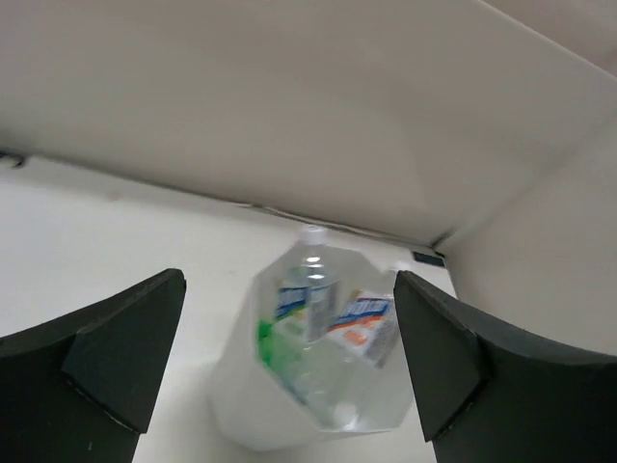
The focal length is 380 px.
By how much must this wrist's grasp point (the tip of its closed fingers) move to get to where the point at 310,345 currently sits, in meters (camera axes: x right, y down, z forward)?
(0.016, 0.105, 0.266)

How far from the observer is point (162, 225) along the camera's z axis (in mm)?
711

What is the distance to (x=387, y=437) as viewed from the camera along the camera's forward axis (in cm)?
65.5

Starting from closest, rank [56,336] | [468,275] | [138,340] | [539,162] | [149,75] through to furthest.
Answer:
[56,336], [138,340], [149,75], [539,162], [468,275]

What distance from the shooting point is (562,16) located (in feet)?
1.951

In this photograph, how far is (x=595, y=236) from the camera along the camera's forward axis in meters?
0.732

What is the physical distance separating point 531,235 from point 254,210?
627 millimetres

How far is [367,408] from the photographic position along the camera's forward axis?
0.422m

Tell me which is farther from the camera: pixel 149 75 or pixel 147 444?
pixel 149 75

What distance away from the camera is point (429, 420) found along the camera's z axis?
0.109 m

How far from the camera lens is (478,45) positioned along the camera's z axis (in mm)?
587

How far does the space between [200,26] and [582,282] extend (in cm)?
82.9

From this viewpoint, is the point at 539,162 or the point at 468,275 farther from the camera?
the point at 468,275

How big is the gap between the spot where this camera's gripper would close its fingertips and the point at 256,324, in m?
0.225

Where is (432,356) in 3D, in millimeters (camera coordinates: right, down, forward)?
(37, 34, 107)

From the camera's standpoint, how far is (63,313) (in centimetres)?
55.5

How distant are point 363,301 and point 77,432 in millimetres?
365

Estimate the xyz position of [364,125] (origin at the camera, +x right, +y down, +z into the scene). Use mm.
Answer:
(118, -202, 701)

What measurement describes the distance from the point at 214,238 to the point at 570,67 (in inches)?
27.43

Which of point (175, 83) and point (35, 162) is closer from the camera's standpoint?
point (175, 83)

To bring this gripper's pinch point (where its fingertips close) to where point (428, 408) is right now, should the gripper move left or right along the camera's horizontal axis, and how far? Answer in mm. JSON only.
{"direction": "right", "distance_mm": 43}

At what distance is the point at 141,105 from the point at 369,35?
0.381m

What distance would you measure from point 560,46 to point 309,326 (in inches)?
23.75

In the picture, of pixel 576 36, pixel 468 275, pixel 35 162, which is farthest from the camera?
pixel 468 275

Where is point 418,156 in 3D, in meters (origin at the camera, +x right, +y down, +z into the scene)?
(0.243, -0.162, 0.779)

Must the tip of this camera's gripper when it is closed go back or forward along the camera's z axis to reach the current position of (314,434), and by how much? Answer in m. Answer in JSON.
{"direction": "forward", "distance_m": 0.193}

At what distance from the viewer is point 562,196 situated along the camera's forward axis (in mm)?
799
